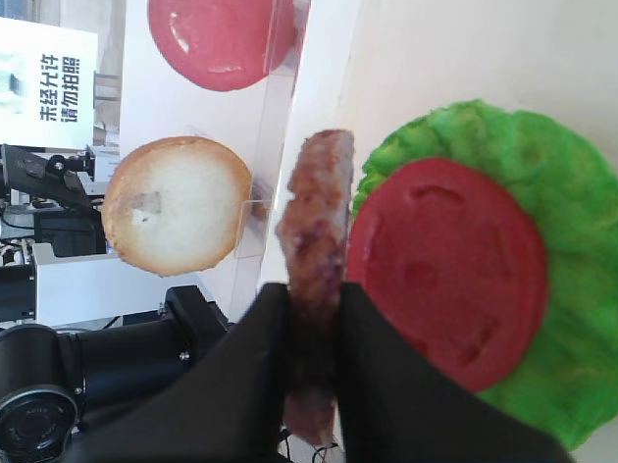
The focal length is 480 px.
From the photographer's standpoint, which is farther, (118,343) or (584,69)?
(118,343)

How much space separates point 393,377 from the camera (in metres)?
0.076

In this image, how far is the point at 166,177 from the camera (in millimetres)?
292

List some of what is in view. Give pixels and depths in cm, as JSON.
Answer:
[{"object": "tomato slice", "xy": [444, 271], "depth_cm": 16.4}, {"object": "patty", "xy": [316, 223], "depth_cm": 10.8}]

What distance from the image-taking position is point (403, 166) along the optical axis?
0.571ft

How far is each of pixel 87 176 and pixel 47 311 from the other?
0.425 metres

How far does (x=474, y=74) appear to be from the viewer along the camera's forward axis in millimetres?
182

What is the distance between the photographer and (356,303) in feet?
0.343

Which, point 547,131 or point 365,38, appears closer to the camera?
point 547,131

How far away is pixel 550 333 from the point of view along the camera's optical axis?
0.469ft

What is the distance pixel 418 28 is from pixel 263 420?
181 mm

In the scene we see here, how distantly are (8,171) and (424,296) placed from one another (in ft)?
3.672

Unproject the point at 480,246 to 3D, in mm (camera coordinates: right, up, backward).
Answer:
(54, -5, -153)

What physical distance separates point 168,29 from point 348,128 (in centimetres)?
10.6

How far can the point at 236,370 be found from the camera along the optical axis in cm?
7.9

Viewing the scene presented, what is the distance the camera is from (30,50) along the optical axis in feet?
7.944

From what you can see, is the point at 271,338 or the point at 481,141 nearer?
the point at 271,338

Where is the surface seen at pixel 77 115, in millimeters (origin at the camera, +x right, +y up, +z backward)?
(-1281, 643, -2656)
